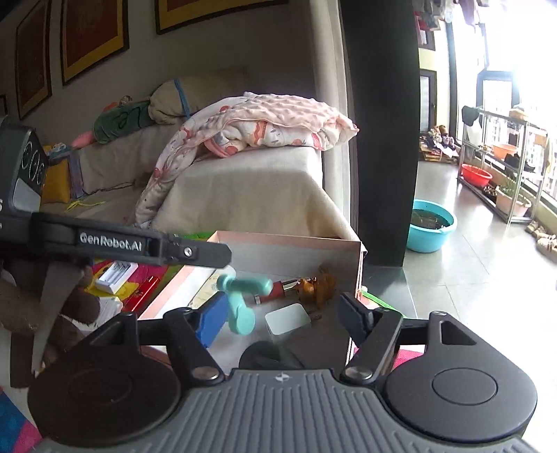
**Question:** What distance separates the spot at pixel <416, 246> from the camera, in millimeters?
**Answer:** 1198 mm

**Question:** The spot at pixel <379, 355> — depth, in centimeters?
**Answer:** 6.3 cm

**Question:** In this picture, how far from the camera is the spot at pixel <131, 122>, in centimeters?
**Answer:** 98.0 cm

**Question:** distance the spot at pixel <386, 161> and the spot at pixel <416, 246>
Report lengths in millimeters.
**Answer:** 550 mm

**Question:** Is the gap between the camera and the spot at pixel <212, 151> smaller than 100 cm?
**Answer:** yes

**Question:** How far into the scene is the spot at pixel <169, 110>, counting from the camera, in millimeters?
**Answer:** 936 mm

